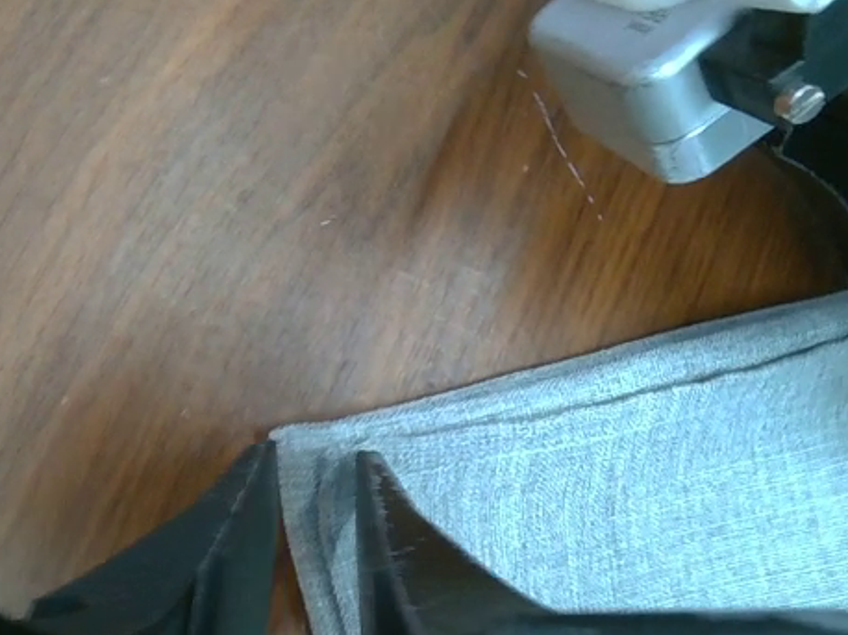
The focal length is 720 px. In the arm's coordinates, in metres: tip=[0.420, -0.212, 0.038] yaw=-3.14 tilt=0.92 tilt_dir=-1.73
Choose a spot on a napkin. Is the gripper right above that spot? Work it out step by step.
Napkin: at (639, 471)
Where the gripper would land: (314, 465)
Offset right in the picture ≈ 0.089 m
Offset up in the picture ≈ -0.005 m
Picture right, in the arm's axes = (cos(yaw), sin(yaw)) = (cos(-3.14), sin(-3.14)) = (-1.000, -0.002)
Picture up, in the arm's axes = (-sin(yaw), cos(yaw)) = (0.002, -1.000)
Move = offset right * picture right + offset up * picture up = 0.089 * (-1.000, -0.002) + (-0.005) * (0.002, -1.000) = (-0.089, 0.005) m
Goal = tip + move = (0.420, -0.212) + (-0.089, 0.005) = (0.331, -0.207) m
Distance to move = sqrt((-0.089)^2 + 0.005^2) = 0.089 m
Lined up (within 0.02 m)? 0.089 >= 0.02, so no
